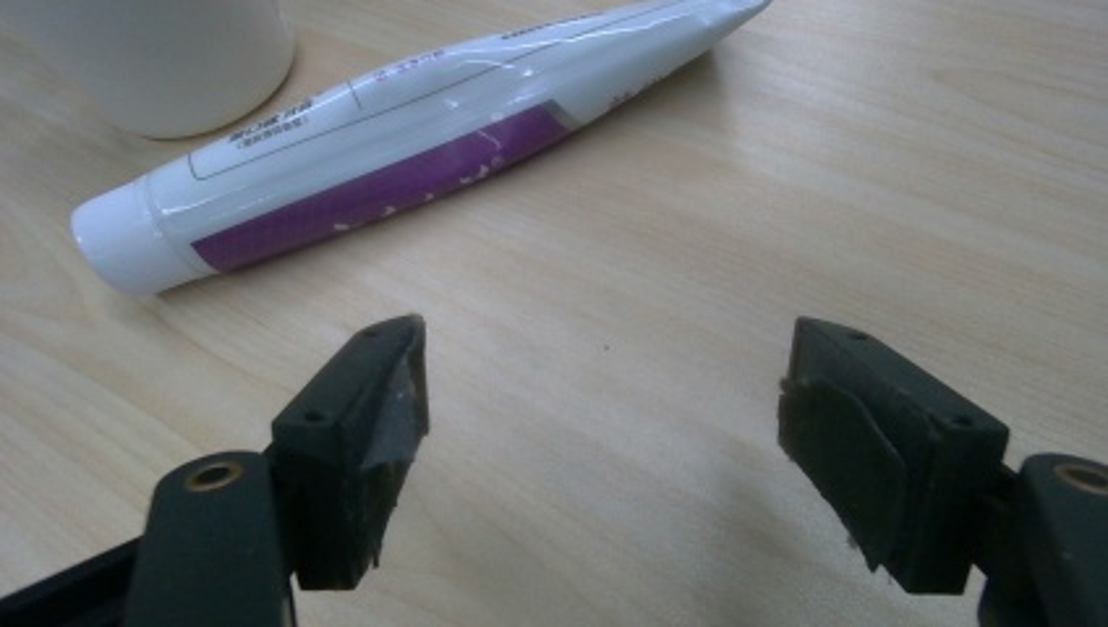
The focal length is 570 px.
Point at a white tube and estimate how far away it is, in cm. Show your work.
Location: (408, 131)
Opposite edges: (399, 64), (449, 190)
Apparent size = √((449 − 399)² + (190 − 64)²) = 136 px
Real size ≈ 3.5 cm
Distance from the camera = focal length × real size ÷ apparent size = 570 × 3.5 ÷ 136 = 14.7 cm
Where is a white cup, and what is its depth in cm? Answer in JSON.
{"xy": [173, 64], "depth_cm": 16.6}
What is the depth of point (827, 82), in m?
0.18
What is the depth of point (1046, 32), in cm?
17.8
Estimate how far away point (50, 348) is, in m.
0.15
